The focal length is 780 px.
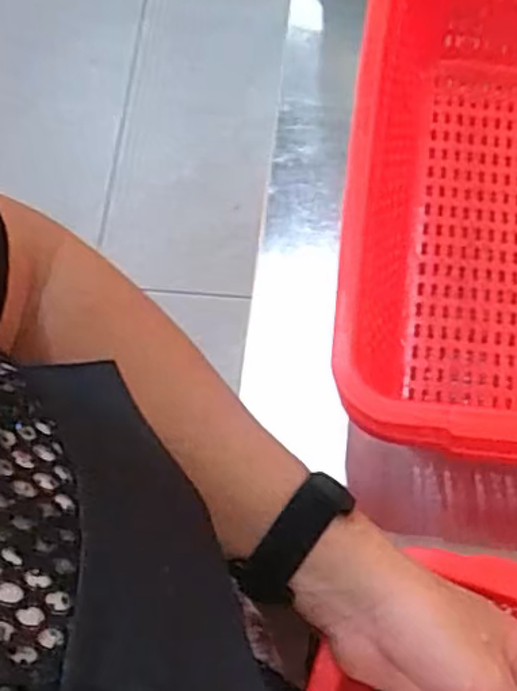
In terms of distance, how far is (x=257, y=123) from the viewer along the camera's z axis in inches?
64.17

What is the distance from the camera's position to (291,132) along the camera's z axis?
2.122 feet

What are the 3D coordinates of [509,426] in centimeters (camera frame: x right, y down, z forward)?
(12.7, 4.1, 37.9)

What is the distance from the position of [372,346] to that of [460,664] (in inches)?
7.52

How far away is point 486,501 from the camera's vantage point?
56.8 cm

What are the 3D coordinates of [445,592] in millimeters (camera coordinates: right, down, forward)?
(86, 113, 338)

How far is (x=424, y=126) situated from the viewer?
22.29 inches

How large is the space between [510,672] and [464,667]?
0.090 feet

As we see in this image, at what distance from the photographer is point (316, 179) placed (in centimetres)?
61.3

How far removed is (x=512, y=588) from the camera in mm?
382

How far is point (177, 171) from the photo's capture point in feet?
5.397

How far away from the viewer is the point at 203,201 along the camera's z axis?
166.2 cm

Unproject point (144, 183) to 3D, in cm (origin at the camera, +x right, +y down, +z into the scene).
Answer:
(-22.4, -31.7, 168.2)

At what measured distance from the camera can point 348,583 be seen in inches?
13.33
